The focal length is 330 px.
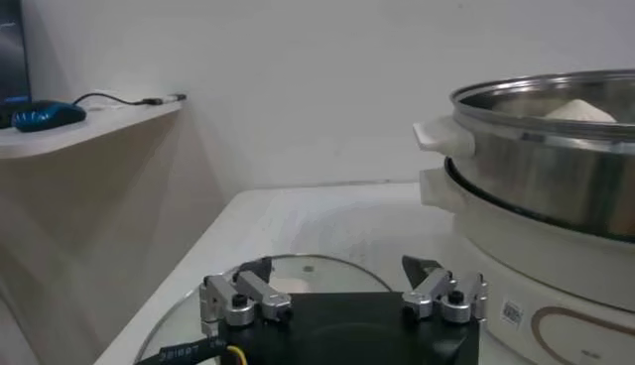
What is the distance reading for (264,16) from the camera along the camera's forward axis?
60.1 cm

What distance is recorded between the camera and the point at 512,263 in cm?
26.8

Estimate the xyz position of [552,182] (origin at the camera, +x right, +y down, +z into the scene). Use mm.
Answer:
(156, -2, 218)

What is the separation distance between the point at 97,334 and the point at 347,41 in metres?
1.106

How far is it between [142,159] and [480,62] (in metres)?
0.734

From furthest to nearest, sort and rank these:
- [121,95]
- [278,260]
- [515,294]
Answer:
[121,95] → [278,260] → [515,294]

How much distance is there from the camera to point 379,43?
0.596m

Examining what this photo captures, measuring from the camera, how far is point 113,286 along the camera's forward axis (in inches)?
35.67

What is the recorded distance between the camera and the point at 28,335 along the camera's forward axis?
1.027 m

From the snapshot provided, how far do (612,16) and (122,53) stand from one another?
895 millimetres

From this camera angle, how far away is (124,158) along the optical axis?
747mm

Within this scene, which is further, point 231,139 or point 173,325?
point 231,139

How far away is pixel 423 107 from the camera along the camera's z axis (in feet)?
2.074

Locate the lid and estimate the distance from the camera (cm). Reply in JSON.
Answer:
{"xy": [299, 269], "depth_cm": 43.6}

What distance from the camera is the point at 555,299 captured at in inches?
9.66

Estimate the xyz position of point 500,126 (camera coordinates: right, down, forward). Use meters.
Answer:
(0.134, -0.044, 0.241)

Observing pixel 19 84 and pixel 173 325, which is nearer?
pixel 173 325

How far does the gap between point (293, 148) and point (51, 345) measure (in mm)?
1056
